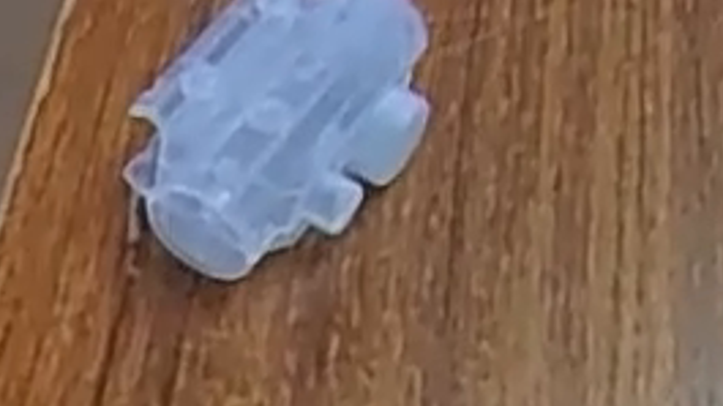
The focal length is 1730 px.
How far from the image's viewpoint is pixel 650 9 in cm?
39.4

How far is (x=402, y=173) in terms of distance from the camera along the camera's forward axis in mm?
358

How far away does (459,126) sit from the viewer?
371 millimetres

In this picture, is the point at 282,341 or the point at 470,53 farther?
the point at 470,53

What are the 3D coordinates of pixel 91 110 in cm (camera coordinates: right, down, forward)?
(-5.6, -2.0, 36.9)

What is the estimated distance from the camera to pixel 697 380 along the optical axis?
336 mm

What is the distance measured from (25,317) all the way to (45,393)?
17 mm

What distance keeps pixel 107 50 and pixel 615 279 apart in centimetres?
12.0

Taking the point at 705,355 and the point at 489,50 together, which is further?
the point at 489,50

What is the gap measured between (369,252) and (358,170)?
0.055ft

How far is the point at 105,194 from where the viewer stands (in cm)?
35.3

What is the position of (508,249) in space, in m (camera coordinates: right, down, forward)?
(0.030, 0.010, 0.355)

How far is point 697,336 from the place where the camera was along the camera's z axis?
1.123ft

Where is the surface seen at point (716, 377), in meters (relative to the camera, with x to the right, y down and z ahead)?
(0.069, 0.034, 0.335)

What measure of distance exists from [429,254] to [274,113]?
0.145ft

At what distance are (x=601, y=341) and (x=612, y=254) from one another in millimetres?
21

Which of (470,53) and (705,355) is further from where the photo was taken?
(470,53)

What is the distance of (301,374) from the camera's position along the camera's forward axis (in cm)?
33.4

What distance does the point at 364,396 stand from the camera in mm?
333

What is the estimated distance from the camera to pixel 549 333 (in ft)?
1.123

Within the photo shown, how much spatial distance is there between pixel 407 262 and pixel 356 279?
0.011 metres
